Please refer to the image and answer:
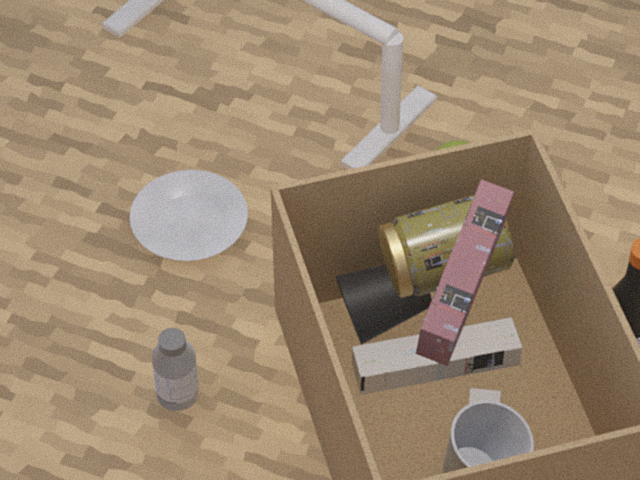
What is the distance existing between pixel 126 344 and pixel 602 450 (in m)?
0.602

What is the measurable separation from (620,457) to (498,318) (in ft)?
1.187

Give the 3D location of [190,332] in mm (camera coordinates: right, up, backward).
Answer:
(-148, -106, -2229)

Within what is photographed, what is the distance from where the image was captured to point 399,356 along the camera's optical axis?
2159 mm

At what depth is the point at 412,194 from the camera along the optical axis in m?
2.145

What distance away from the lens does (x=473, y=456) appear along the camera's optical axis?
2.103 meters

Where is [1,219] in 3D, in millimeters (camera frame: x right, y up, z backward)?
(-383, 25, -2336)

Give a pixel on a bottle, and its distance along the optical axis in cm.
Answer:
(175,371), 210.4 cm

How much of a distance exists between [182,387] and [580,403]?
0.442 metres

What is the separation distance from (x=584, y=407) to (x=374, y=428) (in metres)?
0.234

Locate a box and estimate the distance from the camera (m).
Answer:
[412,369], 2.152 m

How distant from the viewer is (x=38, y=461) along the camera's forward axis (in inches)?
83.45

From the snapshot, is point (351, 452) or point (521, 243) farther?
point (521, 243)

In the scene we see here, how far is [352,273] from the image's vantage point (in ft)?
7.092

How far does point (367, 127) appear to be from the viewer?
7.964 feet

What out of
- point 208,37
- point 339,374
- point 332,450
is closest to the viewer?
point 339,374

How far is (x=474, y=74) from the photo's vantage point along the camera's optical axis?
2.484m

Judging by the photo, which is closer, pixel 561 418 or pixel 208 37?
pixel 561 418

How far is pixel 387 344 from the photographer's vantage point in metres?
2.170
